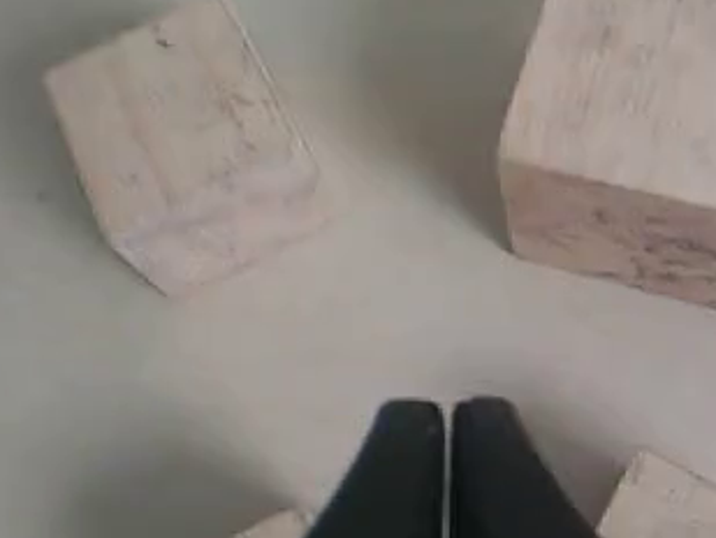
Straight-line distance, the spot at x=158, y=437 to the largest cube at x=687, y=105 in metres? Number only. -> 0.185
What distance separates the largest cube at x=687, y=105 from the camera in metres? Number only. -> 0.270
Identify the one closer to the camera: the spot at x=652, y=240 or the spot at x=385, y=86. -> spot at x=652, y=240
